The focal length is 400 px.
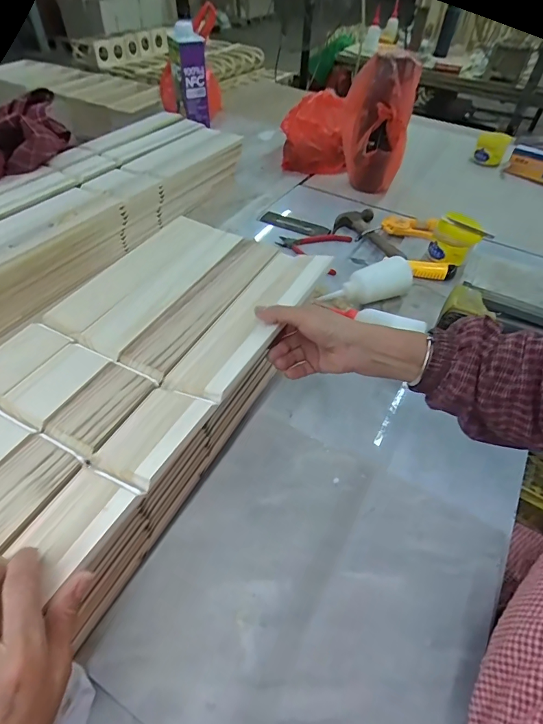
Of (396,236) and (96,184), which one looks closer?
(96,184)

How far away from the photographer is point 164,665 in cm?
32.9

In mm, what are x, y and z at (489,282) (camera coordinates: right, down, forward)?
(396, -144, 722)

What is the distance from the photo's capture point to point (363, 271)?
63.9 centimetres

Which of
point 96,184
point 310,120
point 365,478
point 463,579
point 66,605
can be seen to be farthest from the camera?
point 310,120

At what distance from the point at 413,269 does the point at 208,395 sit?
48.5 cm

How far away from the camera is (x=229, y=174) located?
90.3 cm

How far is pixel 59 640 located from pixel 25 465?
151 mm

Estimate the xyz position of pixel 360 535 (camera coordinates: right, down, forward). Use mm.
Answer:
(93, 180, 410)

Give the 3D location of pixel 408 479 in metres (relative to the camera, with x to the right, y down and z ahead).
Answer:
(0.159, 0.137, 0.462)

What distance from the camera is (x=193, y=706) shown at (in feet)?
1.037

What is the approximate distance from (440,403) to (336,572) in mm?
194

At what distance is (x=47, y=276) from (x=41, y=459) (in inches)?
15.31

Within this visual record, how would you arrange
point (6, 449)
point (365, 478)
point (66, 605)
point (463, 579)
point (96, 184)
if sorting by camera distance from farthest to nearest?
point (96, 184)
point (365, 478)
point (463, 579)
point (6, 449)
point (66, 605)

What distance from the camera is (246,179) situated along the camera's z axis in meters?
0.916

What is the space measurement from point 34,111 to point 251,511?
85.7 centimetres

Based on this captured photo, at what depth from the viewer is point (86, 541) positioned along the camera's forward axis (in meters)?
0.282

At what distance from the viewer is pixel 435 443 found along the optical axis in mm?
494

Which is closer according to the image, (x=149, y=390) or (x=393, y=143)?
(x=149, y=390)

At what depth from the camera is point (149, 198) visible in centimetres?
73.5

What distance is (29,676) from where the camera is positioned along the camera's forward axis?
21.3 cm

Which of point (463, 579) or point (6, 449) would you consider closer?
point (6, 449)

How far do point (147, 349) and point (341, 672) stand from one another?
1.153ft
